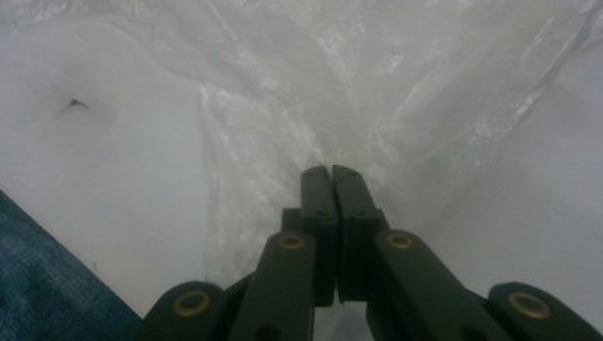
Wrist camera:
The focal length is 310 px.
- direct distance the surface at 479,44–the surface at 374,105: 5.2 cm
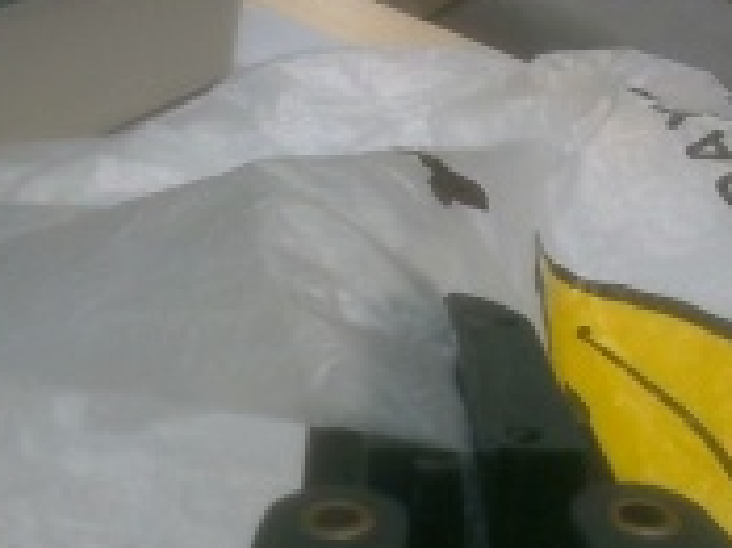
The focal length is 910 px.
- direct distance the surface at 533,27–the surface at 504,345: 211.0 cm
